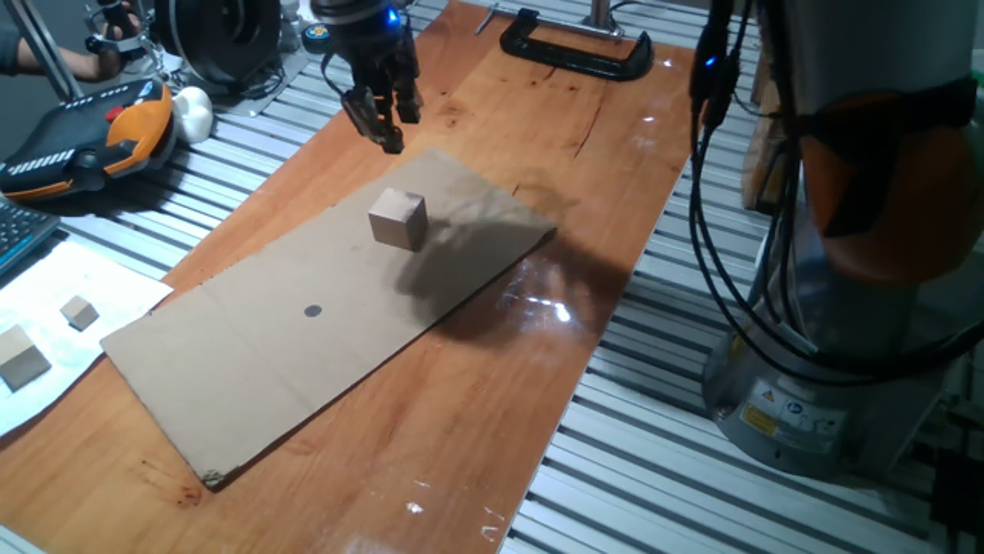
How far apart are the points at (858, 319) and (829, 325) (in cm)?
2.6
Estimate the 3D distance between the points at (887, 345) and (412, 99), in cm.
56.7
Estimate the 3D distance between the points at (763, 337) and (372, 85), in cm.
48.1
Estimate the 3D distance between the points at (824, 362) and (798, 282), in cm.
7.8
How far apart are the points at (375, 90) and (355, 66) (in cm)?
3.5
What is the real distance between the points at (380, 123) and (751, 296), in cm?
43.5
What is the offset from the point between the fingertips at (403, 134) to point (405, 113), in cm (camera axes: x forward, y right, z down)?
1.1, 0.0, -2.9
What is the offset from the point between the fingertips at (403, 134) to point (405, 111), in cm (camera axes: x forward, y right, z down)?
0.9, 0.1, -3.0
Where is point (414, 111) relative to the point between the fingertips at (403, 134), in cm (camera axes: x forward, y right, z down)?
0.4, 1.3, -2.9
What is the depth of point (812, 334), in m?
0.663
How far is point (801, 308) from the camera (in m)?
0.672
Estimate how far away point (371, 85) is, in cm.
75.6
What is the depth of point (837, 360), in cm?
65.7
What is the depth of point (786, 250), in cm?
69.7
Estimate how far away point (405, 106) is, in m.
0.856
